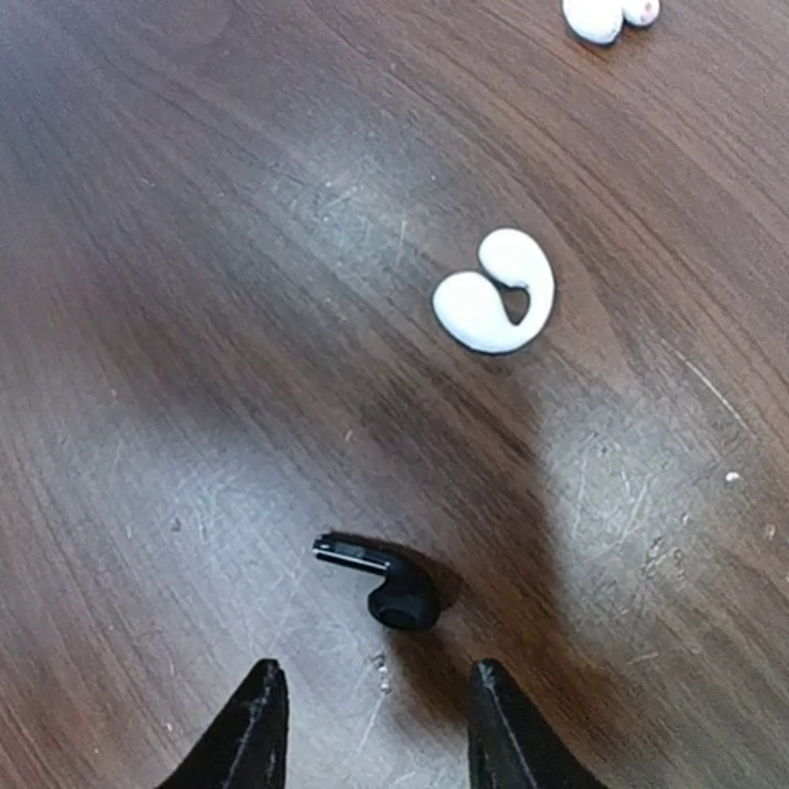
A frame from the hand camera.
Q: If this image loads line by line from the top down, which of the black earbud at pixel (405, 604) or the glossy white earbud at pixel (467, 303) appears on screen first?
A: The glossy white earbud
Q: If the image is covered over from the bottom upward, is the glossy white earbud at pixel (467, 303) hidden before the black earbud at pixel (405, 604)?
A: No
